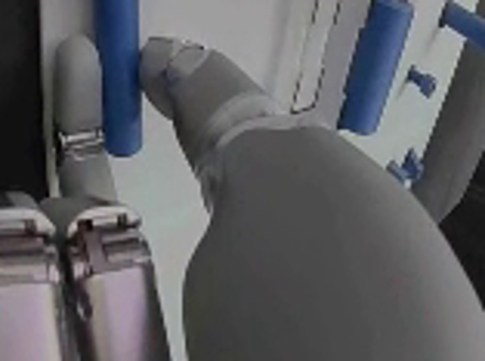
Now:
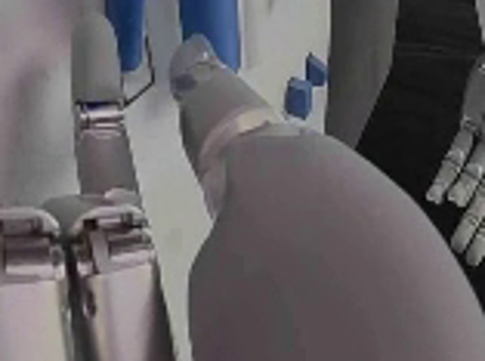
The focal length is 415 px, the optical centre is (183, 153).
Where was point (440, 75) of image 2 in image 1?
out of view
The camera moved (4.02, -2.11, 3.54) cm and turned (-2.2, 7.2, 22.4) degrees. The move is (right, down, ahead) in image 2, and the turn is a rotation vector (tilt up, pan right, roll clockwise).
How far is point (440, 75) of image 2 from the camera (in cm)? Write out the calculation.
Same point in image 1: out of view, so can't triangulate
Depth by eye: about 133.0 cm
